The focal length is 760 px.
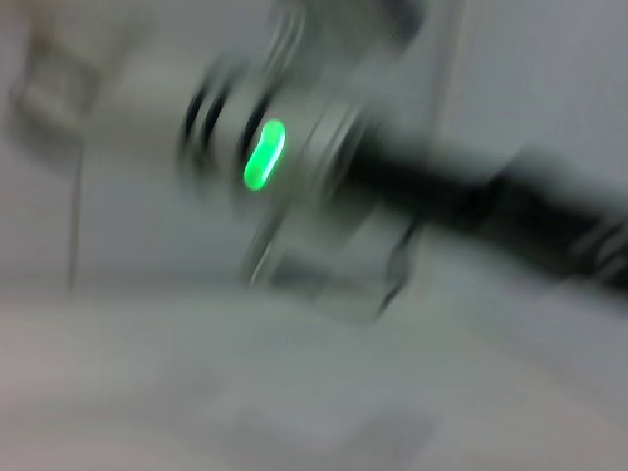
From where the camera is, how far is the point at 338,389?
598mm

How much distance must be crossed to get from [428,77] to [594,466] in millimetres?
393

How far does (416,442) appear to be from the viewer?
1.722 feet

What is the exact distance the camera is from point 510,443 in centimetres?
53.8

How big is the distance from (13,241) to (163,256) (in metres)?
0.128

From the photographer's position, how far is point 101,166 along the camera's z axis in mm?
655

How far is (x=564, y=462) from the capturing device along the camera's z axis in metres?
0.521

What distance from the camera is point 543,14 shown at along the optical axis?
626 millimetres

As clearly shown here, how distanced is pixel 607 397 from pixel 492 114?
0.258m

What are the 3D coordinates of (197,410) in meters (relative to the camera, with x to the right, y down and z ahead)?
(-0.084, 0.126, 0.550)

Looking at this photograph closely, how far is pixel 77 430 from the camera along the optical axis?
1.663 feet

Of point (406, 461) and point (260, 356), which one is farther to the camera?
point (260, 356)

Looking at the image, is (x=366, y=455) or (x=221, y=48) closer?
(x=366, y=455)

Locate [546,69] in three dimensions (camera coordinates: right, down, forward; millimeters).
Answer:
(190, -135, 623)

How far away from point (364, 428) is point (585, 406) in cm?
19.5

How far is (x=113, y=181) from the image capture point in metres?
0.662

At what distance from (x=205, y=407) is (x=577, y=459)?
263 millimetres

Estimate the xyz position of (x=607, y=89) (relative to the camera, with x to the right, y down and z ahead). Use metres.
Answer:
(0.220, -0.109, 0.575)

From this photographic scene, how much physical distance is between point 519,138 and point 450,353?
0.658ft

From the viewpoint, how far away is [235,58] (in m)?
0.669

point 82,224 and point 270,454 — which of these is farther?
point 82,224
